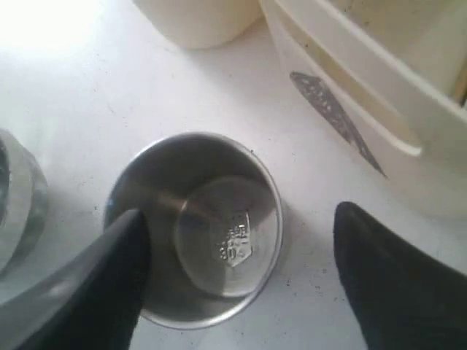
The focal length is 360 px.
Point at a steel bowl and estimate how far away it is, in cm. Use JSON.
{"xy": [206, 196], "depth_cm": 23.3}
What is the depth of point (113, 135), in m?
0.273
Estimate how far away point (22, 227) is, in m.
0.219
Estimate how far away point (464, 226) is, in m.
0.199
